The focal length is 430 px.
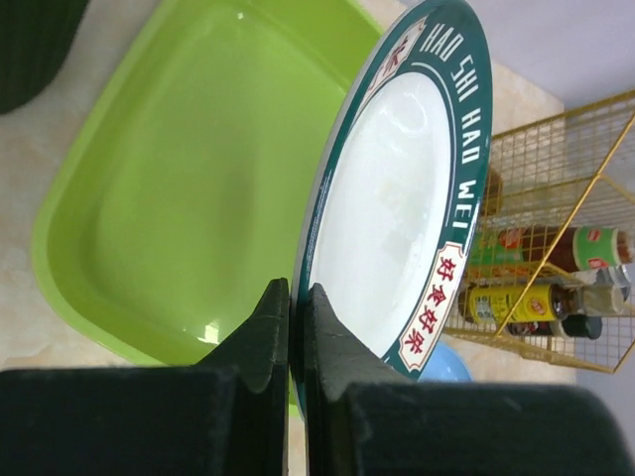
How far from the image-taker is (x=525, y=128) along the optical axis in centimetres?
45.5

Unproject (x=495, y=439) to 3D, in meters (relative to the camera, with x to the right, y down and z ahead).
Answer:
(0.012, 0.014, 0.030)

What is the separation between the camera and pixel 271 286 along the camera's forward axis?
0.138 metres

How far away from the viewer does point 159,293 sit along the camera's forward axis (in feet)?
1.126

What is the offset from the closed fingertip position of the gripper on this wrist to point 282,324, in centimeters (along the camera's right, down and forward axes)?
(-0.1, 0.2, -4.6)

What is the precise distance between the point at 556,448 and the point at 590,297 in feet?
1.454

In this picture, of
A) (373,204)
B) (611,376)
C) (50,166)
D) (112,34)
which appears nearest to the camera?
(373,204)

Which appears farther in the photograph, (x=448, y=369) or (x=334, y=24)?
(x=448, y=369)

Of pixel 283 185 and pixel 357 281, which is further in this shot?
pixel 283 185

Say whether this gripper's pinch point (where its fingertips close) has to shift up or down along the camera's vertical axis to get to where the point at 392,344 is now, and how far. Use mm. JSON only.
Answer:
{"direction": "down", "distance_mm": 41}

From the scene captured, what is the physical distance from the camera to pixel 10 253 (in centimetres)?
28.8

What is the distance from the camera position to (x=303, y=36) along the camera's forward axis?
432 mm

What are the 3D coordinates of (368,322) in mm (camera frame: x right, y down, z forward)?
(26, 44, 223)

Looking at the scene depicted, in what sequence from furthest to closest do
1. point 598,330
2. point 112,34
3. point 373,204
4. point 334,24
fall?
point 598,330
point 334,24
point 112,34
point 373,204

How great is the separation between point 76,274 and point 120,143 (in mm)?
106

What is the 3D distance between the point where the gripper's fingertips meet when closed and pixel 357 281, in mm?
59

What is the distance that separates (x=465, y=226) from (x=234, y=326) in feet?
0.705

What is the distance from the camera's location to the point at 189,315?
0.355 metres

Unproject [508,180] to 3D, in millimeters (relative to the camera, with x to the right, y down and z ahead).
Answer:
(219, -66, 504)

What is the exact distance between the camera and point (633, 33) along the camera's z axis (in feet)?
2.020

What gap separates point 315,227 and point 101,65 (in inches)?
12.21

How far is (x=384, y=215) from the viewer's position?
21.0 centimetres

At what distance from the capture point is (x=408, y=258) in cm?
24.9

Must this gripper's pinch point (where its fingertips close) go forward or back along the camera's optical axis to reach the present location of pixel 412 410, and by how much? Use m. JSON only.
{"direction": "back", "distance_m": 0.117}

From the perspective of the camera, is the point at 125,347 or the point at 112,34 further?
the point at 112,34

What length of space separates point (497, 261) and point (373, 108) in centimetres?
34.0

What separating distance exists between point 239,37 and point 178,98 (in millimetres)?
95
